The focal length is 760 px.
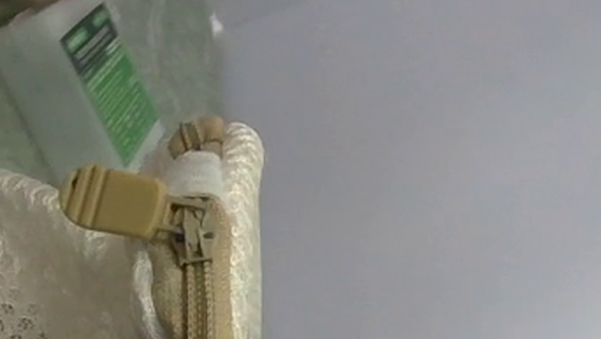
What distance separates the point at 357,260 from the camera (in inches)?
28.74

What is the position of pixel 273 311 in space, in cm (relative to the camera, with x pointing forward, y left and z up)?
(73.9, 2.7, -14.1)

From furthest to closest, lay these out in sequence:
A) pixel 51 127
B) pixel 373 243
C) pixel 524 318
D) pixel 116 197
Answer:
pixel 373 243, pixel 524 318, pixel 51 127, pixel 116 197

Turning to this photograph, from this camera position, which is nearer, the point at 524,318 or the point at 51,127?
the point at 51,127

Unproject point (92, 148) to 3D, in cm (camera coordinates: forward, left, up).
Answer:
(42.9, 11.8, 1.2)

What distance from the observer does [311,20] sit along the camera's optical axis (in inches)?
33.34

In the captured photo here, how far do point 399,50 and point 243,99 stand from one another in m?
0.17

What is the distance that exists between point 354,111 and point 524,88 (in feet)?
0.54

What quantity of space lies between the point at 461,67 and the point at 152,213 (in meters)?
0.68

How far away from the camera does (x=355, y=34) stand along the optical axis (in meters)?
0.82

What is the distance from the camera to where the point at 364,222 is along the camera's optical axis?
74.3cm

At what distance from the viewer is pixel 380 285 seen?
2.344ft

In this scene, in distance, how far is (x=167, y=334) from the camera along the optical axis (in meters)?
0.12

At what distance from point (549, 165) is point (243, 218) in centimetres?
61.8

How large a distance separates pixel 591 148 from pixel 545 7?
5.99 inches

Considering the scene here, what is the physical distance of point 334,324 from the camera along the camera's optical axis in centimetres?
71.5

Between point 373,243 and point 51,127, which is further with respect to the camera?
point 373,243

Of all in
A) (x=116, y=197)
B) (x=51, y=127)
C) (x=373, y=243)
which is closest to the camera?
(x=116, y=197)

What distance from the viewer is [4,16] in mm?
437

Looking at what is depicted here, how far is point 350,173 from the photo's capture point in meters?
0.77

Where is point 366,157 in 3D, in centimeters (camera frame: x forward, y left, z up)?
(76.8, -6.5, 1.0)

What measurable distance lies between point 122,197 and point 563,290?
60.4cm
